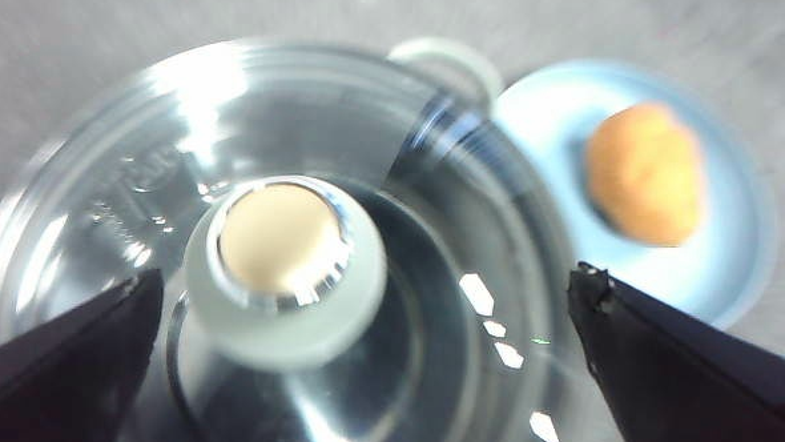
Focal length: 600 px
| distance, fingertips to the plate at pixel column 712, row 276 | 0.35 metres |
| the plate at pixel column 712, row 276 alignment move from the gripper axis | 0.22 metres to the right, 0.14 metres down |
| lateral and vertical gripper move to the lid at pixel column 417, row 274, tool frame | 0.03 metres to the right, 0.11 metres down |
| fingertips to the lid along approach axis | 0.19 metres |
